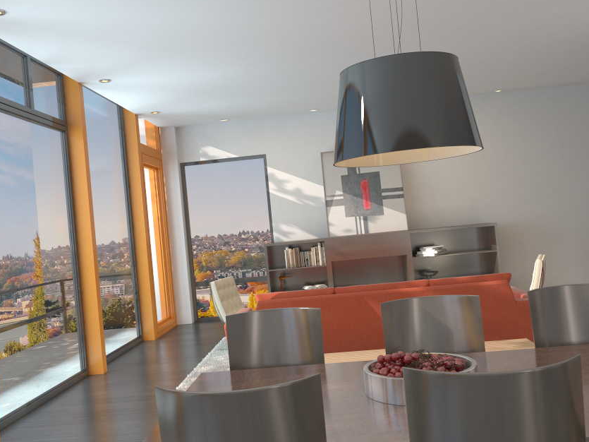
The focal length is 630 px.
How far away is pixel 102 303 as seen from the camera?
24.0 feet

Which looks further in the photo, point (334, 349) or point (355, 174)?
point (355, 174)

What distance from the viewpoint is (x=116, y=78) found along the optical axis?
6.66 m

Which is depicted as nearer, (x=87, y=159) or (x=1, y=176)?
(x=1, y=176)

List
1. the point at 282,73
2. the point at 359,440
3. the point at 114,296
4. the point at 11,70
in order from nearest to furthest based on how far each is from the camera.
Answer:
the point at 359,440 < the point at 11,70 < the point at 282,73 < the point at 114,296

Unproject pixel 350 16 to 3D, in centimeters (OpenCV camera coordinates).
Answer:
(48, -177, 543)

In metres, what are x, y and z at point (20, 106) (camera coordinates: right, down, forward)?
(-2.51, -1.04, 5.65)

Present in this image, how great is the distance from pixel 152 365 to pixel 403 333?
14.5ft

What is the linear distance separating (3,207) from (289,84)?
383 centimetres

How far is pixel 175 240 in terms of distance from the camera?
9.92m

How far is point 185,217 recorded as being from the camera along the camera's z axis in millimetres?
10087

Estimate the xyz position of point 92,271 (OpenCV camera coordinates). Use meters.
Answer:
(-2.17, 0.54, 6.66)

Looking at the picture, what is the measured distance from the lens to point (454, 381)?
1619 mm

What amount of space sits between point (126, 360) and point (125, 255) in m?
1.55

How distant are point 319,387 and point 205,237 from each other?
27.9ft

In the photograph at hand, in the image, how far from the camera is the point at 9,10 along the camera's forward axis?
4.51 metres

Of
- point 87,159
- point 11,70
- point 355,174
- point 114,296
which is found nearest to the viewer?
point 11,70

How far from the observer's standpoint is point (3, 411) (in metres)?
4.97

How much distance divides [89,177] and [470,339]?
4.93m

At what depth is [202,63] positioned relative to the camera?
6.45 m

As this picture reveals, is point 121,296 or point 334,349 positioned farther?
point 121,296

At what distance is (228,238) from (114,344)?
3.00 meters

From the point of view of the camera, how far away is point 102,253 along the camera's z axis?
7462 millimetres
